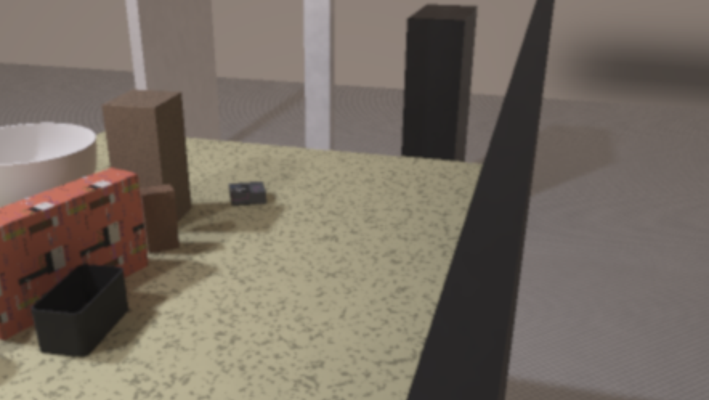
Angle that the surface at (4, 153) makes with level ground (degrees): 77
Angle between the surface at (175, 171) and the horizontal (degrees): 90
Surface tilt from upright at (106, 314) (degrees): 0
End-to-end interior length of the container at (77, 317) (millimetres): 122
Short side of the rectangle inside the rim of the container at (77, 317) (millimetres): 62
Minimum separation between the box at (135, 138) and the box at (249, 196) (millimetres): 70
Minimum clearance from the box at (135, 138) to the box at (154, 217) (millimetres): 40
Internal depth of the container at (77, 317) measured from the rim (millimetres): 58
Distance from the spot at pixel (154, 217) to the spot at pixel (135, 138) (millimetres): 136
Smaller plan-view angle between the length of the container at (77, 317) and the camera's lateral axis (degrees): 81
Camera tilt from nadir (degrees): 69
